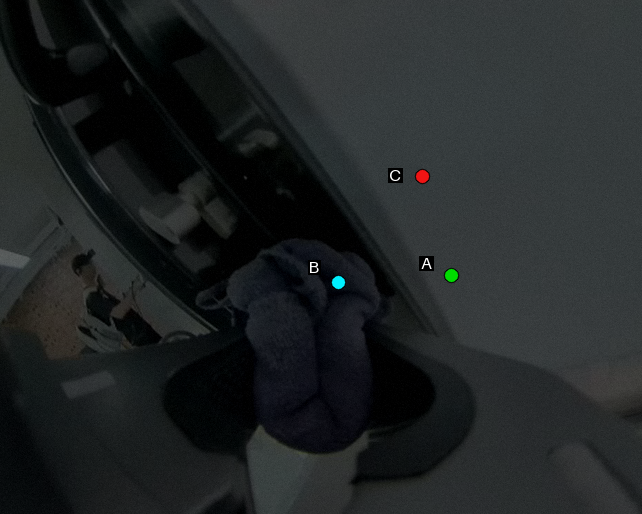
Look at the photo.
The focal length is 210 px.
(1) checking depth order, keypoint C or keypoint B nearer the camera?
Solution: keypoint C
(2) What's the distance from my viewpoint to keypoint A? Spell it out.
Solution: four inches
